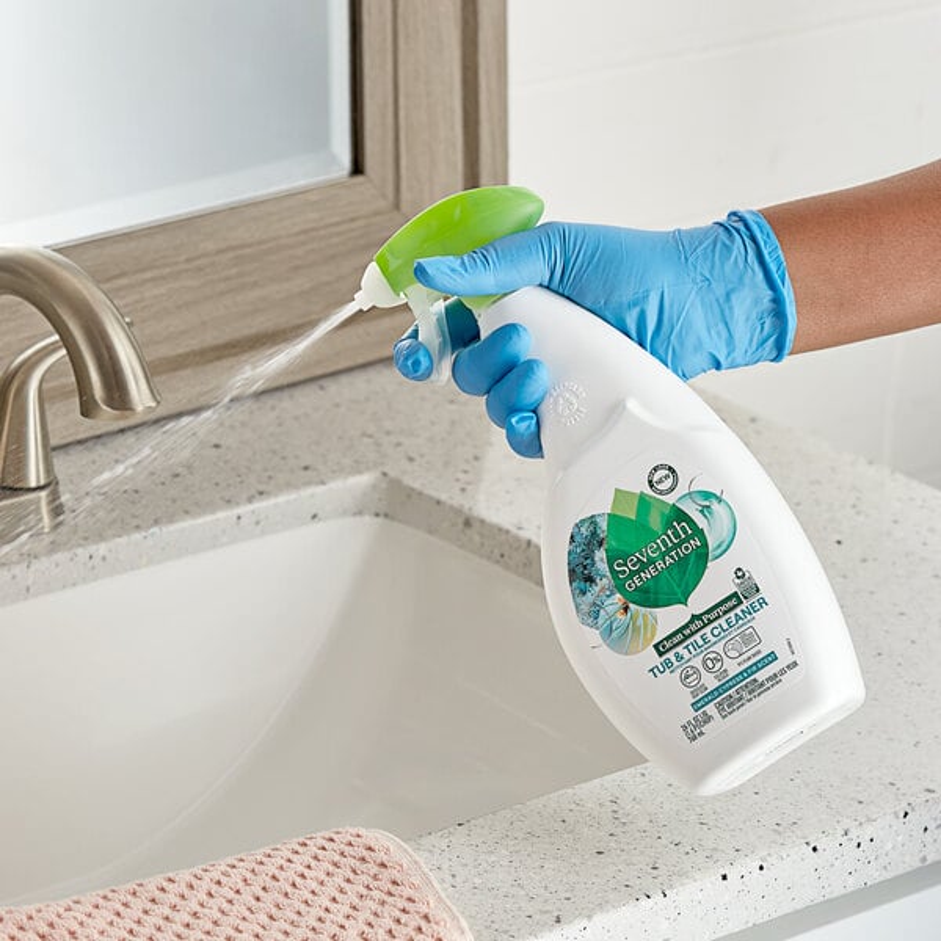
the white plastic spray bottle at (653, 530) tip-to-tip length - 25.7 cm
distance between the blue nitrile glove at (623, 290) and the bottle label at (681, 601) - 17.1 cm
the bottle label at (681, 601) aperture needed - 7.7 cm
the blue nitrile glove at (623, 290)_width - 10.1 cm
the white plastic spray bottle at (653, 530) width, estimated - 9.7 cm
